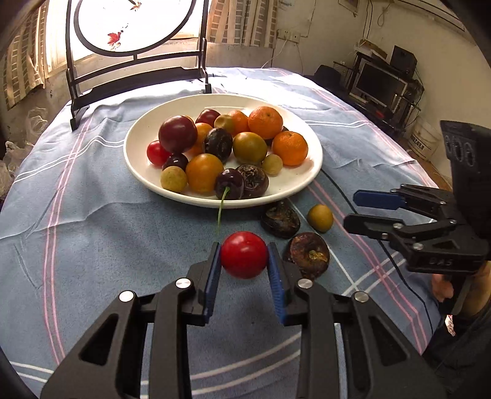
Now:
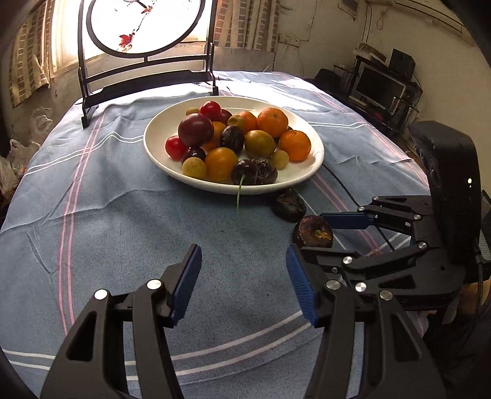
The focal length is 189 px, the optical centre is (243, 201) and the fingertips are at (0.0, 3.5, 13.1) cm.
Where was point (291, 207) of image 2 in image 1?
[282, 223]
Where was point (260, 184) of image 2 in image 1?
[248, 196]
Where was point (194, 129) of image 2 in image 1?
[175, 133]
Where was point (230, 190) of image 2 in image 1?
[213, 205]
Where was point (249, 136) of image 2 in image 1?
[237, 139]
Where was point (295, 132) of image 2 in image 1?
[290, 134]
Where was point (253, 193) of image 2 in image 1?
[239, 206]
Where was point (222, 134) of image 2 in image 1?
[207, 138]
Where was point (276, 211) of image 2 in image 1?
[266, 227]
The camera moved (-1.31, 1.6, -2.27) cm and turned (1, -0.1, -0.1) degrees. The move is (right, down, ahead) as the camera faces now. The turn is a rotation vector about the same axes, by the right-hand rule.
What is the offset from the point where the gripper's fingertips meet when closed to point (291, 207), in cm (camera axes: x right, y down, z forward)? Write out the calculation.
In image 1: (282, 223)
Lens distortion: small
Without the rotation = (282, 223) rotated by (-1, 0.1, 0.1) degrees = (282, 226)
Parallax in y = 226 - 207 = 19 px
Pixels from centre = 226 - 201 = 25 px
Depth = (focal length * move down - pixels from centre * move ahead) / parallax = (189 * 1.6 - 25 * (-2.27)) / 19 = (302.4 - (-56.75)) / 19 = 359.15 / 19 = 18.9 cm
Right of the camera = (x - centre x) * depth / focal length = (291 - 243) * 18.9 / 189 = 4.8 cm
Down from the camera = (y - centre y) * depth / focal length = (207 - 201) * 18.9 / 189 = 0.6 cm
From the fingertips = (right, down, depth) - fingertips = (4.8, 0.6, 18.9) - (0.0, 3.5, 13.1) = (4.8, -2.9, 5.8) cm
Would closing now pinch that exact spot? no
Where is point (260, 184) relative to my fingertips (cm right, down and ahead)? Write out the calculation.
In image 1: (248, 196)
Lens distortion: small
Without the rotation = (248, 196) rotated by (-1, 0.1, 0.1) degrees = (248, 199)
Parallax in y = 199 - 184 = 15 px
Pixels from centre = 199 - 201 = -2 px
Depth = (focal length * move down - pixels from centre * move ahead) / parallax = (189 * 1.6 - (-2) * (-2.27)) / 15 = (302.4 - 4.54) / 15 = 297.86 / 15 = 19.9 cm
Right of the camera: about 1.9 cm
Down from the camera: about -1.9 cm
From the fingertips = (right, down, depth) - fingertips = (1.9, -1.9, 19.9) - (0.0, 3.5, 13.1) = (1.9, -5.4, 6.8) cm
Would closing now pinch that exact spot? no
